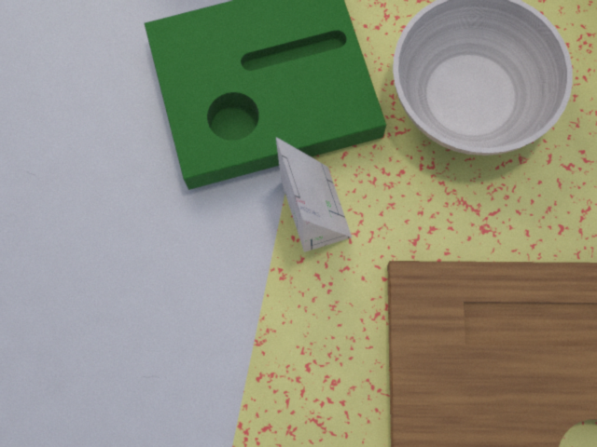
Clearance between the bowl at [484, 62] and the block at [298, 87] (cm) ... 1.3 cm
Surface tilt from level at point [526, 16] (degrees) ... 78°
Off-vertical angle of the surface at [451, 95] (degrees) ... 90°
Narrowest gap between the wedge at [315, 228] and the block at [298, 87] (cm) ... 0.9 cm
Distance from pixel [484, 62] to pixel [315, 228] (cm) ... 16.5 cm
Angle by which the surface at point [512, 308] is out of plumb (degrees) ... 90°
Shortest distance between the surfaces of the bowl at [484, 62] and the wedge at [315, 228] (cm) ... 5.8 cm
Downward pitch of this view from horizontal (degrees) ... 74°
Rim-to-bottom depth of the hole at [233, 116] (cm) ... 1.8 cm
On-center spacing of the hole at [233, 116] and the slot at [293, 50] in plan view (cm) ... 5.6 cm
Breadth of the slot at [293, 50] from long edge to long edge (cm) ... 1.2 cm
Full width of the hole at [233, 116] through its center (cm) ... 3.1 cm
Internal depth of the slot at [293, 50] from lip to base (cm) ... 1.0 cm
